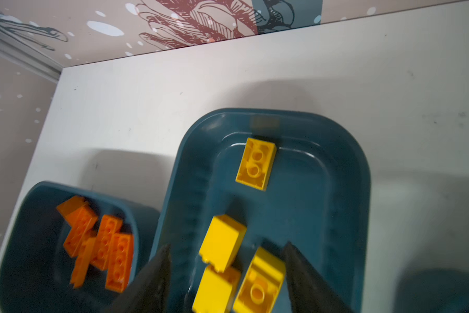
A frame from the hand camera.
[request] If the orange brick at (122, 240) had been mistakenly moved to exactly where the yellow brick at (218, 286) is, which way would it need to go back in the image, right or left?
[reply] left
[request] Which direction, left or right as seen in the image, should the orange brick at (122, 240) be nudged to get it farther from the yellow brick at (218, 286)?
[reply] left
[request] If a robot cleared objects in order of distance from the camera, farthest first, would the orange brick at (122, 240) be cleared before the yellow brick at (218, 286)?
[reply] yes
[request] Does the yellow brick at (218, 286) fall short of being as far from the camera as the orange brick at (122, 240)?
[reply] yes
